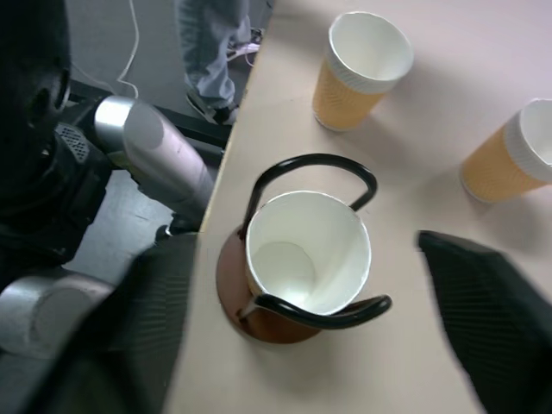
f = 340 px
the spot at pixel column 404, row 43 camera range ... 11.2 inches
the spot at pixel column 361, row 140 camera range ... 13.5 inches
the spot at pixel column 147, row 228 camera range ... 40.0 inches
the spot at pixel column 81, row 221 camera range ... 14.0 inches
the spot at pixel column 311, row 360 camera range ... 10.1 inches
